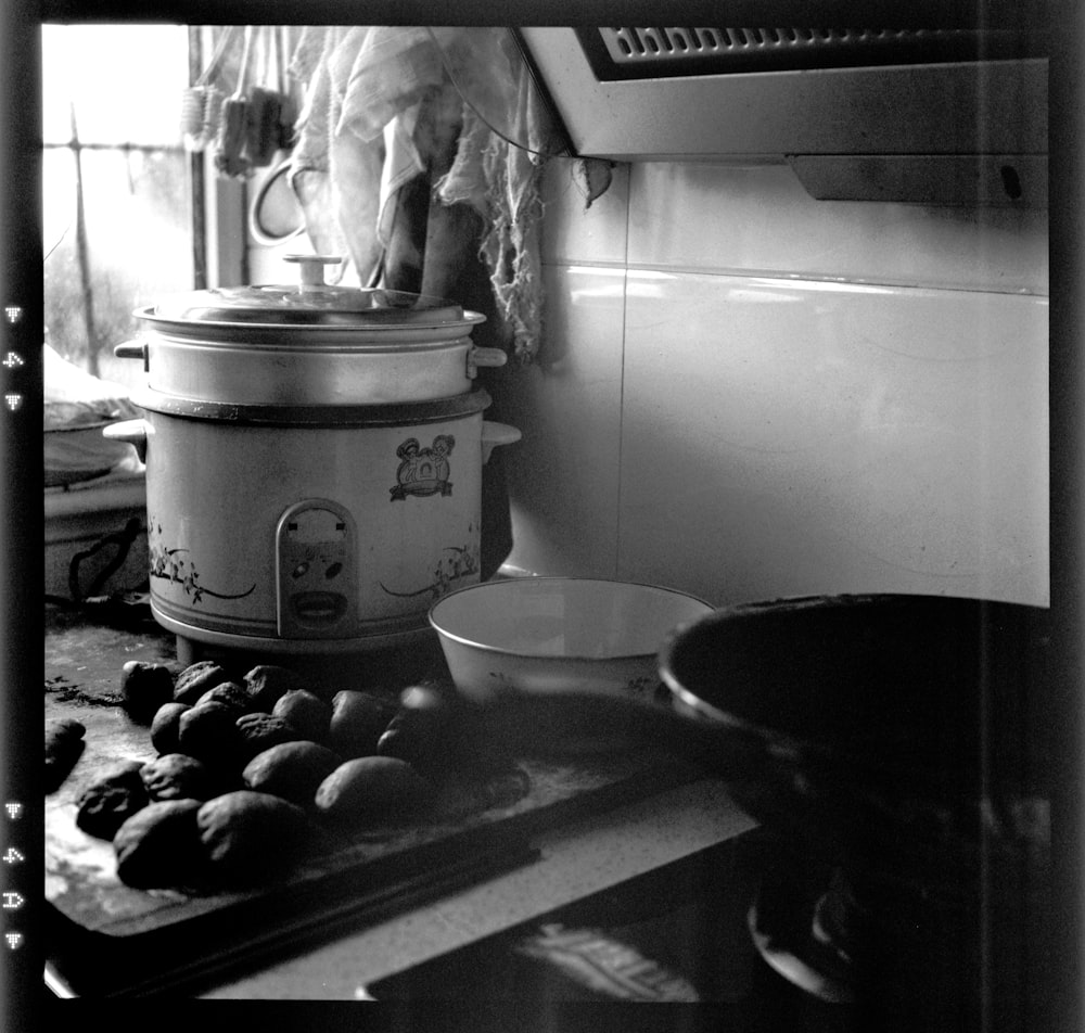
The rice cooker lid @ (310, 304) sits 150.2 cm from the camera.
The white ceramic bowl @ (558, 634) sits 152.4 cm from the camera.
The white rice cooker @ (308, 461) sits 147.3 cm from the camera.
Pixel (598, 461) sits 172.4 cm from the camera.
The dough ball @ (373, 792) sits 126.4 cm from the camera.
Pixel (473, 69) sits 158.1 cm from the camera.
